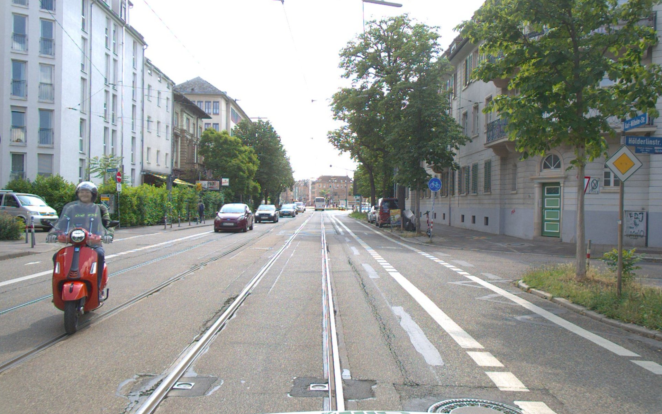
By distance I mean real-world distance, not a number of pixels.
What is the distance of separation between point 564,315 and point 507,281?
377cm

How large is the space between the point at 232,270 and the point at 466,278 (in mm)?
5219

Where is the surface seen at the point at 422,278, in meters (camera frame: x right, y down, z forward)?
(1.95, 1.44, 11.87)

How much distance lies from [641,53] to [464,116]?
85.9 feet

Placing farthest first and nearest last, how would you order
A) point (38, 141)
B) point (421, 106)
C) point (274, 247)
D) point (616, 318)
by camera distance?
point (38, 141)
point (421, 106)
point (274, 247)
point (616, 318)

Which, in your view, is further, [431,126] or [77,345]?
[431,126]

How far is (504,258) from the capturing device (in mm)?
17428

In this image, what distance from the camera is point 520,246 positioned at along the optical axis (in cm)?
2264

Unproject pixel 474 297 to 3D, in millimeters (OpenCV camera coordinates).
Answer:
(2442, 1467, 9506)

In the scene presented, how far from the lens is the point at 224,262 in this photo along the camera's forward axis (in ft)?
47.3

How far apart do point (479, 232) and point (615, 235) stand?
27.4 ft

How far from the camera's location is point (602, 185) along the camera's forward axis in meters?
23.1

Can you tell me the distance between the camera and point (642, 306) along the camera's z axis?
26.7 ft

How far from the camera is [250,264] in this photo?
46.2 feet

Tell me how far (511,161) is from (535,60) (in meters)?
17.0

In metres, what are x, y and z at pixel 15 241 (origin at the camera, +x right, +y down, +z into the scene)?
(-12.13, 1.25, 21.62)

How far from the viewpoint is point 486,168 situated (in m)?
31.1

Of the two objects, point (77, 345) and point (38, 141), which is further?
point (38, 141)

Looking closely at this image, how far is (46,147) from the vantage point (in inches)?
1399

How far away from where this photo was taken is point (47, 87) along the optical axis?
3557 centimetres

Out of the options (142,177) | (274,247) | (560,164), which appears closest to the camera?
(274,247)

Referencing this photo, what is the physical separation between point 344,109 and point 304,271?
2575cm
